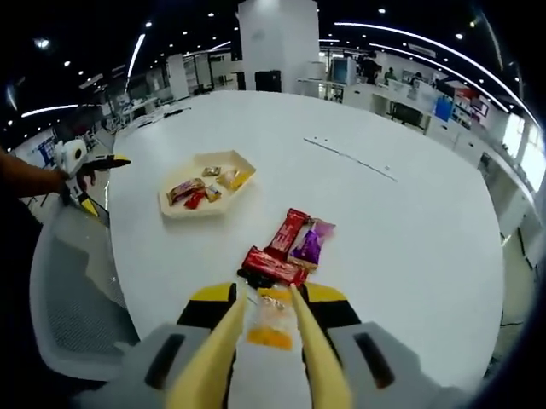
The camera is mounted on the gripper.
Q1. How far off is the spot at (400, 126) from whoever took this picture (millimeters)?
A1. The depth is 658 mm.

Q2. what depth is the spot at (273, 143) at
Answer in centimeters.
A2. Looks like 50.0 cm.

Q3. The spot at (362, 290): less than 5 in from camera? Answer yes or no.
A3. no

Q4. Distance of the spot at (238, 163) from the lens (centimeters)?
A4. Somewhere near 39.7 cm.

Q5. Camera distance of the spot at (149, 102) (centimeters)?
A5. It's roughly 385.4 cm from the lens.

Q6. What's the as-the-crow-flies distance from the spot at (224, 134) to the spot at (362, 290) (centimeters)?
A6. Roughly 60.7 cm in a straight line.

